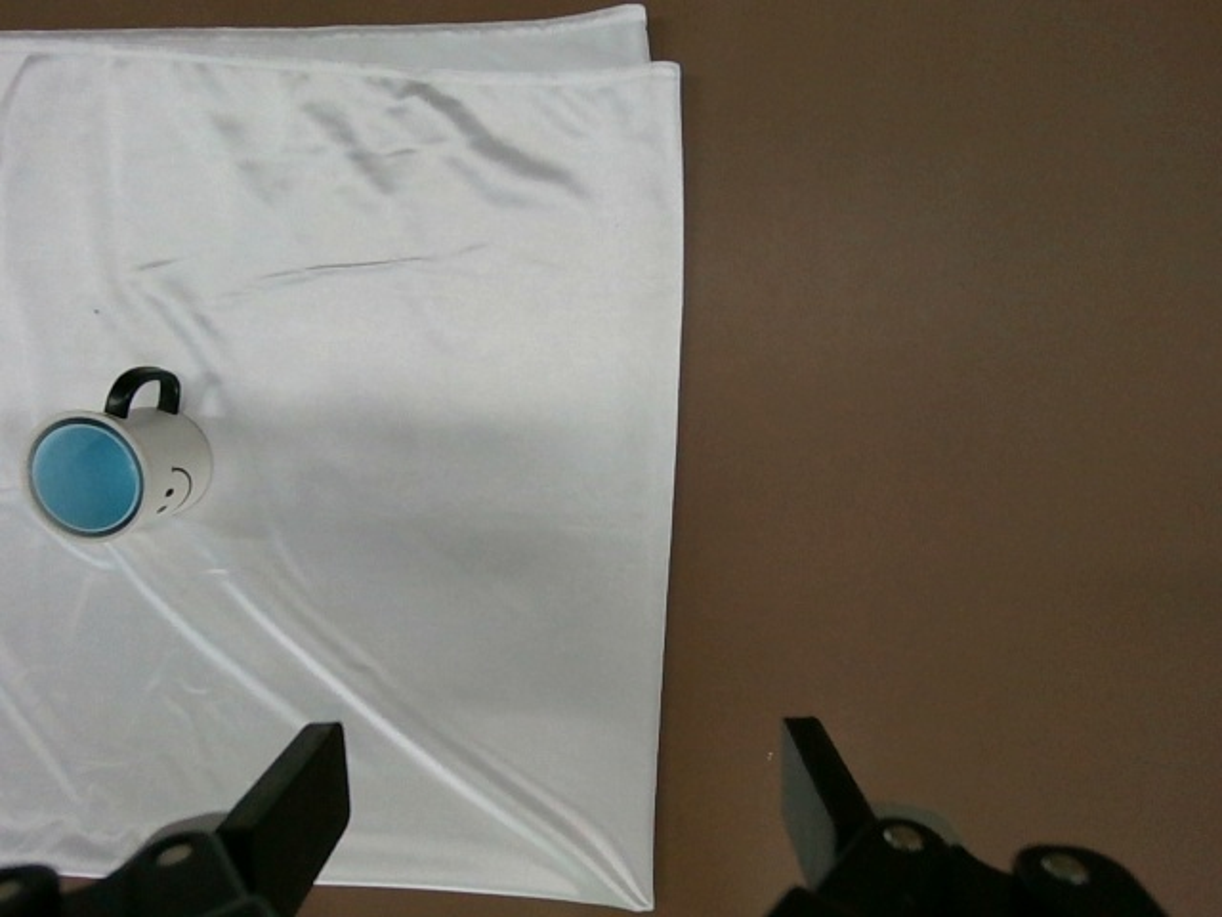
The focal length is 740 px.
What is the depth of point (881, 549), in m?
0.573
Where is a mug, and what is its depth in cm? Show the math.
Location: (121, 469)
Endpoints: (92, 413), (144, 523)
Size in pixels = sqrt((144 - 92)**2 + (523 - 413)**2) = 122 px
Actual size ~ 8.3 cm
Distance = focal length * actual size / size in pixels = 740 * 8.3 / 122 = 50.3 cm
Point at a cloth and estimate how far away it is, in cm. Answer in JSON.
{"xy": [392, 247], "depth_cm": 55.7}
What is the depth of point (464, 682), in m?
0.612
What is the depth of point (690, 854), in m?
0.628
